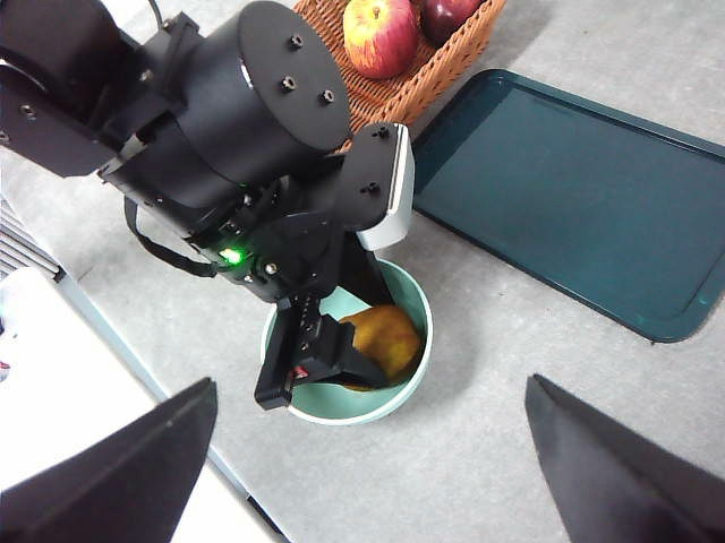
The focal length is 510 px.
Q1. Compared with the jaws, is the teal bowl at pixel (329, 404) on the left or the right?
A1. left

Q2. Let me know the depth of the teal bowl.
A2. roughly 0.352 m

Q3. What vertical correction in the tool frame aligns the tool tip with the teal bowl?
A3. down: 0.142 m

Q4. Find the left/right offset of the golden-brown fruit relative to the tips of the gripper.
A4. right: 0.010 m

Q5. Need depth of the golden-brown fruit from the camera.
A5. roughly 0.334 m

